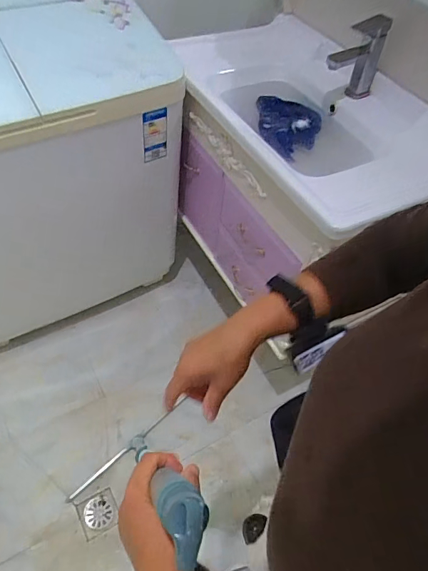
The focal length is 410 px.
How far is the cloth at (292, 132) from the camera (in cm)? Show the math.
Edges: (257, 126), (321, 126)
True size ≈ 15.8 cm
Size in pixels = 321 - 257 = 64 px
Distance = focal length * true size / size in pixels = 410 * 15.8 / 64 = 101.2 cm
